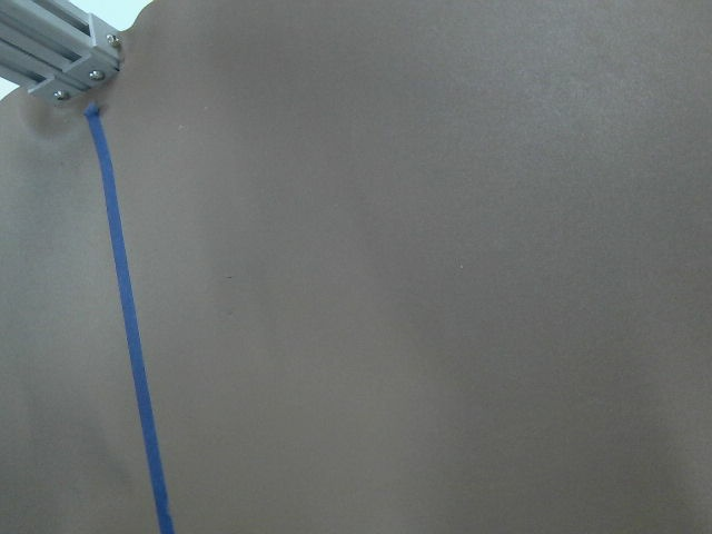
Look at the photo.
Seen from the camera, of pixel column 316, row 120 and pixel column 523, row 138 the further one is pixel column 316, row 120.
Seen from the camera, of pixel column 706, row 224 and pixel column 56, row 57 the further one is pixel column 56, row 57.
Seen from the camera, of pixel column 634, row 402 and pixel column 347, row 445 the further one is pixel column 347, row 445.
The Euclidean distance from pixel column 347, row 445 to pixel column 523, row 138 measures 0.184 m.
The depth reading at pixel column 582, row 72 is 0.252 m.
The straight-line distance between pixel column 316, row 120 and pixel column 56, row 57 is 0.178 m.
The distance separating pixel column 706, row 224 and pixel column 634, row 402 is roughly 0.085 m.
